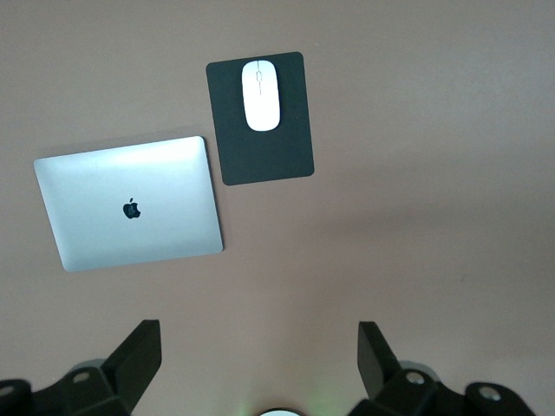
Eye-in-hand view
The camera is separated from the spot at pixel 242,319 by 0.66 m.
Relative to the camera, the spot at pixel 358,68 sits at a depth of 0.56 m.
The depth of the spot at pixel 42,257 is 0.63 m.
The spot at pixel 541,32 lies at roughly 0.55 m from the camera.
